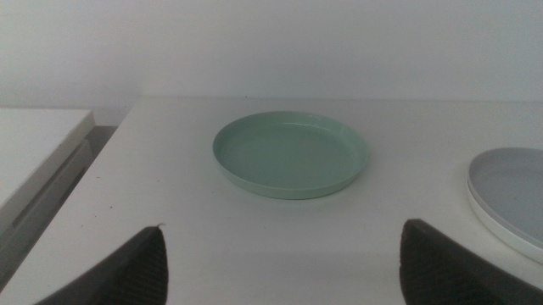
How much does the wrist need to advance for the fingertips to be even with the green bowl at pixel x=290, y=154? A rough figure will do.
34cm forward.
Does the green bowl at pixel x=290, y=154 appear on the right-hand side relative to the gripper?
Yep
